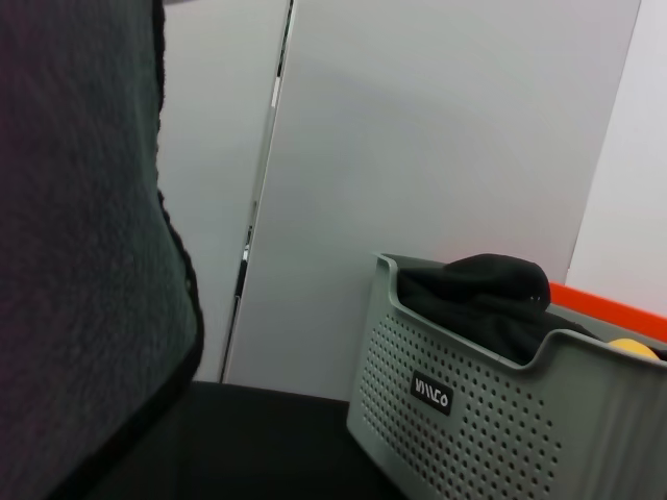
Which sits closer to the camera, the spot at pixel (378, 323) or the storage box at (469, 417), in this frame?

the storage box at (469, 417)

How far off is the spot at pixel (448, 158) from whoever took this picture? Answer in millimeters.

710 mm

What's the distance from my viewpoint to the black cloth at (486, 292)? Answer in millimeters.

559 mm

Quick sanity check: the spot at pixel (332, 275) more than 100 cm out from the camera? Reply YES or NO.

NO

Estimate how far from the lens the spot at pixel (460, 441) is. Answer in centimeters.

51.1 cm

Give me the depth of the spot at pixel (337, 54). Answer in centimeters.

66.4 cm

